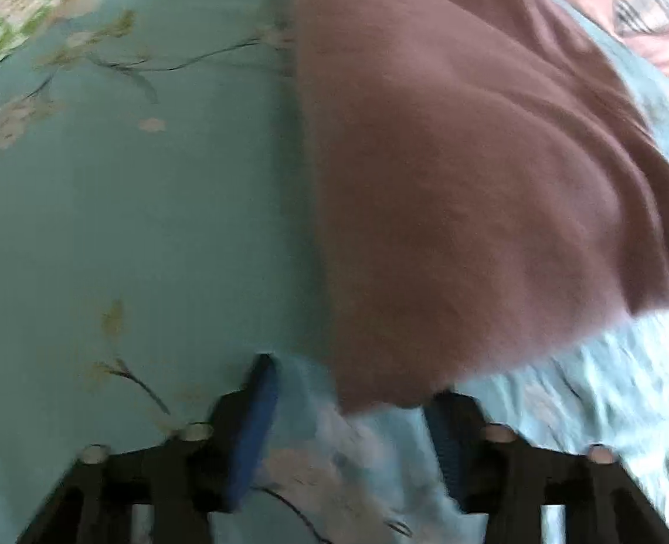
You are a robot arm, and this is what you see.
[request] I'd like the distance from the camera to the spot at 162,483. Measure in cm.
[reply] Roughly 6.2 centimeters from the viewpoint.
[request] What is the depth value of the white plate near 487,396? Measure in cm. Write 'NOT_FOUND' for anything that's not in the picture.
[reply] NOT_FOUND
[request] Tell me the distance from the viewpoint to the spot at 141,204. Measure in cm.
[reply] The spot at 141,204 sits about 13.5 centimeters away.
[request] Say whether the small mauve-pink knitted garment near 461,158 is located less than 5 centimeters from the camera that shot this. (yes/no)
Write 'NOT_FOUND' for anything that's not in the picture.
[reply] no
